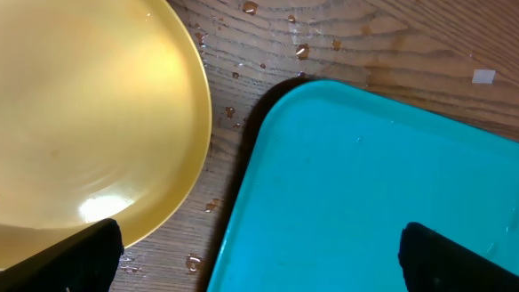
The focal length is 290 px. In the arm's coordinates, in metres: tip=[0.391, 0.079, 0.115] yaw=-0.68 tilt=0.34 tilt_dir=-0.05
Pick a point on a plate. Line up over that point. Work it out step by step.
Plate: at (92, 94)
Going straight down, the gripper lands at: (213, 137)
Gap right in the picture: about -0.073 m
Gap up in the picture: about 0.033 m
Picture right, in the arm's axes = (cos(yaw), sin(yaw)) = (cos(-0.68), sin(-0.68)) = (0.778, -0.629)
Picture up, in the arm's axes = (-sin(yaw), cos(yaw)) = (0.629, 0.778)
Move = gap right * picture right + gap up * picture up = -0.073 * (0.778, -0.629) + 0.033 * (0.629, 0.778) = (-0.036, 0.072) m
Target = tip + move = (0.391, 0.079) + (-0.036, 0.072) = (0.355, 0.151) m
Length of the move = sqrt((-0.036)^2 + 0.072^2) = 0.080 m
Lined up already (within 0.02 m)? 0.080 >= 0.02, so no
